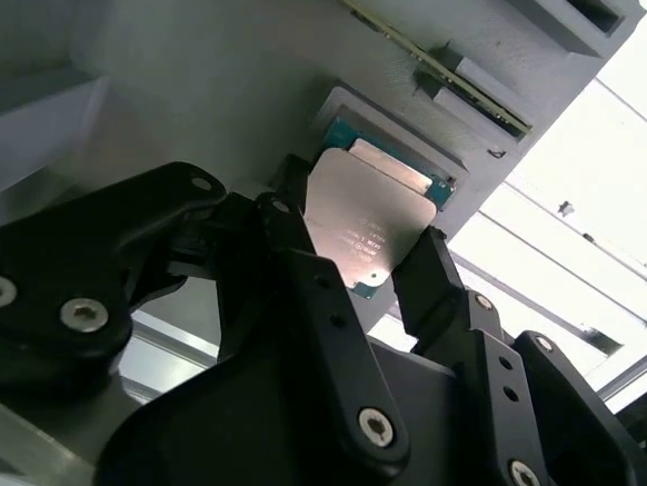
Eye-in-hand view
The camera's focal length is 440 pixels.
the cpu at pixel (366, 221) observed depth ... 5.6 inches
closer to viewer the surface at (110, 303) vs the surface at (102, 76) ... the surface at (110, 303)
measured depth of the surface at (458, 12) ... 5.4 inches
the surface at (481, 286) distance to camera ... 7.8 inches
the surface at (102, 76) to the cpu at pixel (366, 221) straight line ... 4.1 inches
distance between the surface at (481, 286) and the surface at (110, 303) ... 6.6 inches
